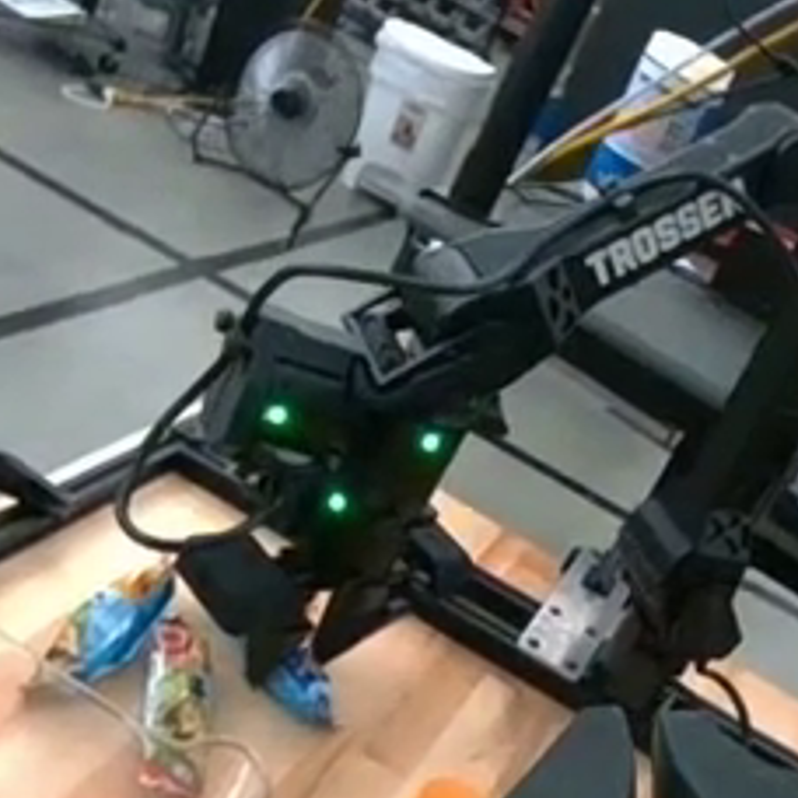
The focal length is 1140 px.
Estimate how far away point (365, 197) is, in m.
4.012
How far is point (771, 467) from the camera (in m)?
0.716
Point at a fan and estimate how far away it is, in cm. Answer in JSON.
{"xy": [299, 96], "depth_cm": 372.5}
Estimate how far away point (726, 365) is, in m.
1.101
